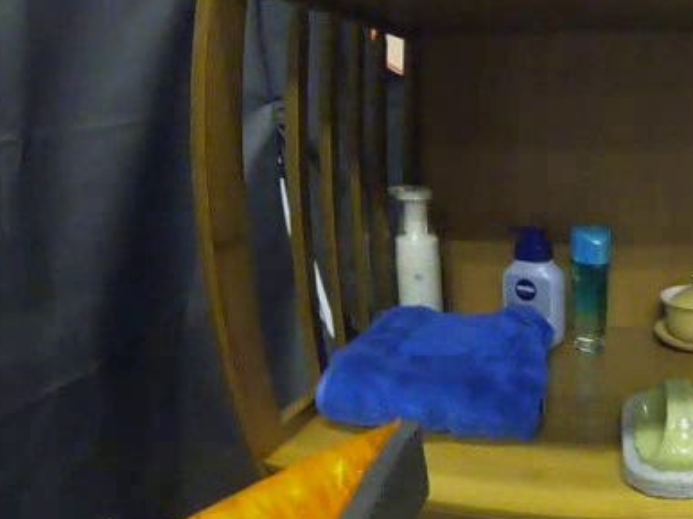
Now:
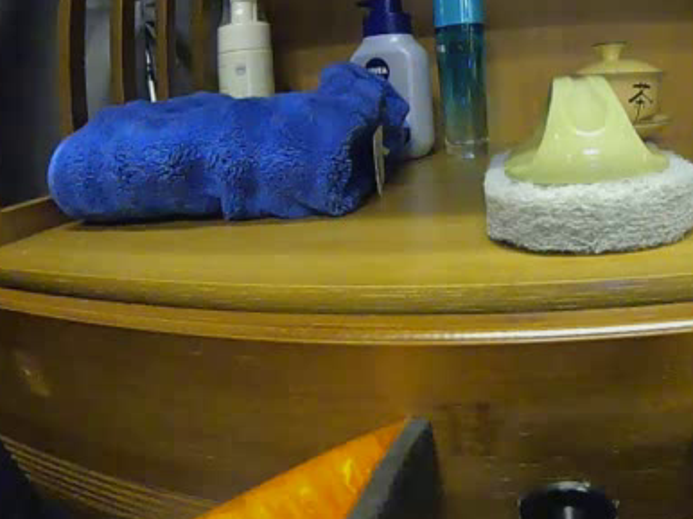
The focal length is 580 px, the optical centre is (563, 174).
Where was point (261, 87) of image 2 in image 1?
[434, 295]
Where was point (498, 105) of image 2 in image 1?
[614, 304]
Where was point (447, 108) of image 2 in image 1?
[577, 311]
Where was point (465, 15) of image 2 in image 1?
[597, 256]
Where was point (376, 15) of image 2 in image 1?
[525, 243]
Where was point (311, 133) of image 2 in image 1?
[517, 399]
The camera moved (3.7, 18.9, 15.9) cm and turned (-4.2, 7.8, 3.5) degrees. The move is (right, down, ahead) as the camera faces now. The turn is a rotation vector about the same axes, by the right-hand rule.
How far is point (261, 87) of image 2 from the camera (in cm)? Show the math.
Match in image 1: (434, 295)
Lens distortion: too large to triangulate
Depth by eye: about 44.2 cm
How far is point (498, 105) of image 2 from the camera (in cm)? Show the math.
Match in image 1: (614, 304)
Lens distortion: too large to triangulate
Depth by eye: about 53.1 cm
